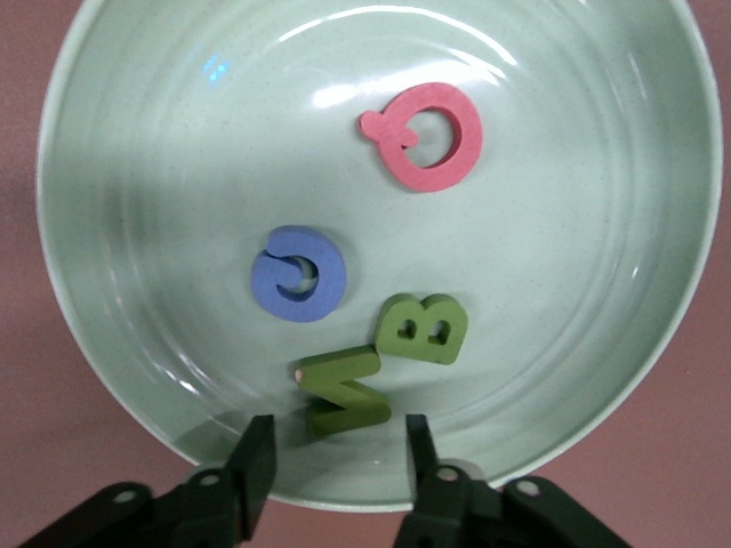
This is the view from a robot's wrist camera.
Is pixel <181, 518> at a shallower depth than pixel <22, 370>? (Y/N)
Y
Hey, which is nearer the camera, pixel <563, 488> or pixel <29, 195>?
pixel <29, 195>
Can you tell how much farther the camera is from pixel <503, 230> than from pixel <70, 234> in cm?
3.1
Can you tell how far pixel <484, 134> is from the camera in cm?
14.3
